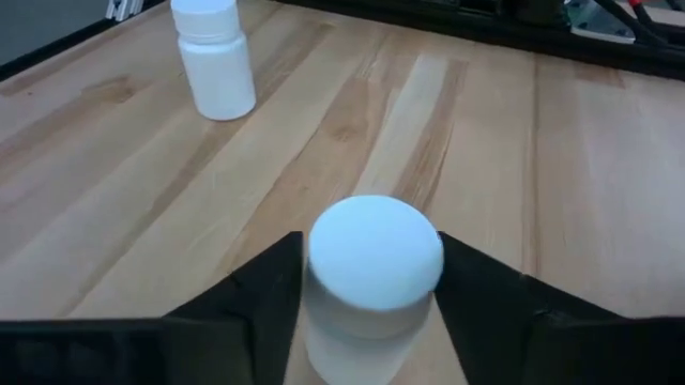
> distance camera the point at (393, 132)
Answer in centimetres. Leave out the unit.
23.6
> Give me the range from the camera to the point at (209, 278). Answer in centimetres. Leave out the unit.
15.9
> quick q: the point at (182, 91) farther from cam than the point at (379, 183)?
Yes
